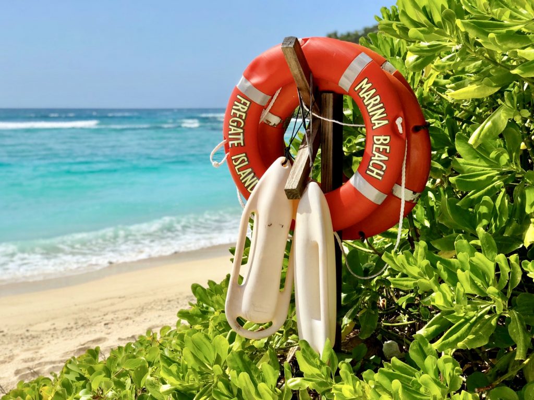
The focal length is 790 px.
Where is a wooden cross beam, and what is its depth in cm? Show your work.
Position in the image: (307, 98)
Edge pixels: (295, 38), (299, 198)
Apparent size = √((299 - 295)² + (198 - 38)²) = 160 px
True size ≈ 60.3 cm
Depth = focal length × true size / apparent size = 790 × 60.3 / 160 = 297.7 cm
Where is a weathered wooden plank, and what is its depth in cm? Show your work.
Position in the image: (334, 176)
Edge pixels: (329, 92), (340, 349)
Apparent size = √((340 - 329)² + (349 - 92)²) = 257 px
True size ≈ 100.4 cm
Depth = focal length × true size / apparent size = 790 × 100.4 / 257 = 308.6 cm
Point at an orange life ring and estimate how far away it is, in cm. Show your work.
Position in the image: (327, 77)
Edge pixels: (232, 91), (402, 151)
Apparent size = √((402 - 232)² + (151 - 91)²) = 180 px
True size ≈ 69.1 cm
Depth = focal length × true size / apparent size = 790 × 69.1 / 180 = 303.3 cm
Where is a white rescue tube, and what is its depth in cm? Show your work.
Position in the image: (263, 258)
Edge pixels: (252, 337), (277, 158)
Apparent size = √((277 - 252)² + (337 - 158)²) = 181 px
True size ≈ 69.2 cm
Depth = focal length × true size / apparent size = 790 × 69.2 / 181 = 302.0 cm
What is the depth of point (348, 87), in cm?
300.7
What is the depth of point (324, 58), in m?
3.028
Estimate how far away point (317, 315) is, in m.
2.931
